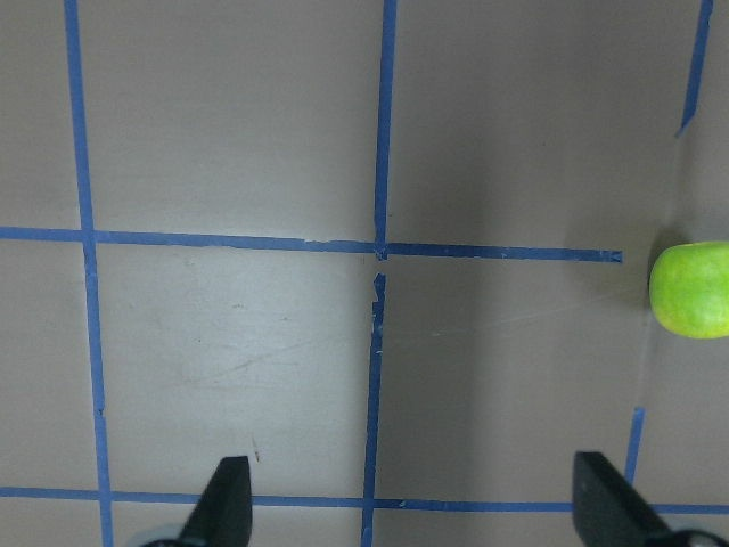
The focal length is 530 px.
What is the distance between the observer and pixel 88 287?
17.38 inches

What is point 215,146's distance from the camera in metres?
0.420

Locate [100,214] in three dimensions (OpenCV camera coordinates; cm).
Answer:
(-21.7, -5.0, 42.9)

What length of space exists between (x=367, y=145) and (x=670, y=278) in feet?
0.863

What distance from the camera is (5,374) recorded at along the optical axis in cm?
45.5

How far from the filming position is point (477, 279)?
44.7 cm

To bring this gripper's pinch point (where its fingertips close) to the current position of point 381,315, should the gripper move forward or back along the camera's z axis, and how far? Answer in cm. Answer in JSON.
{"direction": "forward", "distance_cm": 29.2}

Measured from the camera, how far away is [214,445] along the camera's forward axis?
47.4cm

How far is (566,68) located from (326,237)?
0.232 m

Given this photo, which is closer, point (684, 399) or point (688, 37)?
point (688, 37)

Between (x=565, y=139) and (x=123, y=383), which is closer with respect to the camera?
(x=565, y=139)

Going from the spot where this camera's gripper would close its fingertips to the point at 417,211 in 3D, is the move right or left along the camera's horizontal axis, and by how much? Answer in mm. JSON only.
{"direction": "right", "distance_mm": 29}

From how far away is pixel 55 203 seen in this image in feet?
1.398

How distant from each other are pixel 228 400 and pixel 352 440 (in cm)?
11.6

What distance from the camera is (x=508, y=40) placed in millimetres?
408

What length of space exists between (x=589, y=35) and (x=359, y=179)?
0.687 ft

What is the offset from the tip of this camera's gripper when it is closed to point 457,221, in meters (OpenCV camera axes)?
(0.062, -0.102, 0.276)

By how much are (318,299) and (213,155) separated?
0.144 meters

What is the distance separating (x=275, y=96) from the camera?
41.3 cm

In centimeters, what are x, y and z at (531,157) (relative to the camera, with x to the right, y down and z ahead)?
(13.2, -9.5, 42.7)

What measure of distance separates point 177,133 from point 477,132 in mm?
239

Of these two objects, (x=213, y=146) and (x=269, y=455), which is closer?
(x=213, y=146)

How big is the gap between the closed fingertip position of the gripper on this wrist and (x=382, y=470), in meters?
0.344

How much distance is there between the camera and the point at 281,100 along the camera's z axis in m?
0.414

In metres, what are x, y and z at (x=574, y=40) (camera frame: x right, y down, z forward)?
(0.160, -0.182, 0.409)
